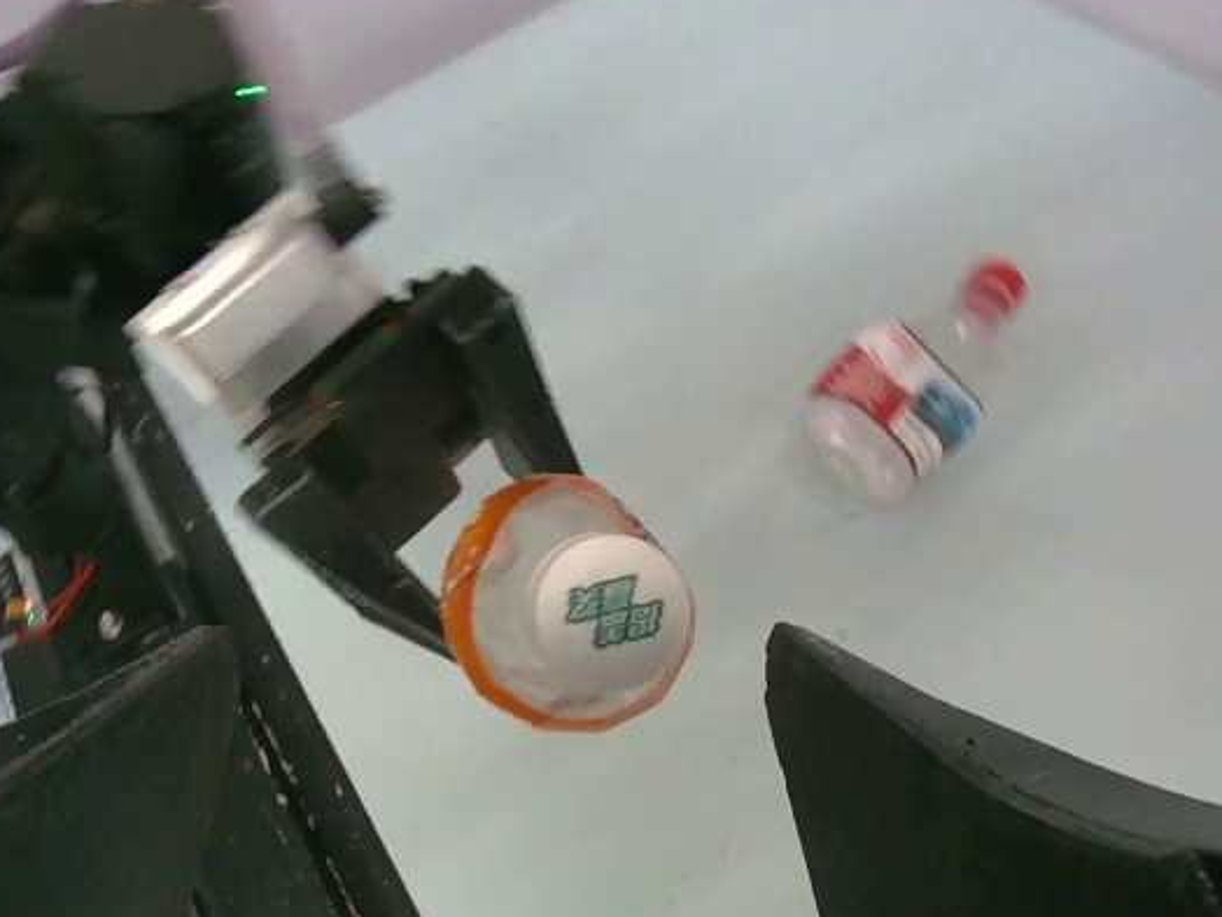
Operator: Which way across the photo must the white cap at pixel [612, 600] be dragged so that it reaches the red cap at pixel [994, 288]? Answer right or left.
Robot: right
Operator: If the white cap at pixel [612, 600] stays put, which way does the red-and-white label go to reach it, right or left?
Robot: left
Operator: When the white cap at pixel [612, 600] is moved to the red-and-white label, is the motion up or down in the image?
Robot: up
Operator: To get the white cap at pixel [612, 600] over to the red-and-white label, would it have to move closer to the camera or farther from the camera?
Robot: farther
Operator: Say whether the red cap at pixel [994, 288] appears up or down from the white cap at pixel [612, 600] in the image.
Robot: up
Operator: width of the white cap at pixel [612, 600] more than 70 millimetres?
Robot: no
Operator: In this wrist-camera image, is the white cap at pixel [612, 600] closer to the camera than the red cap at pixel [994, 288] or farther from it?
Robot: closer
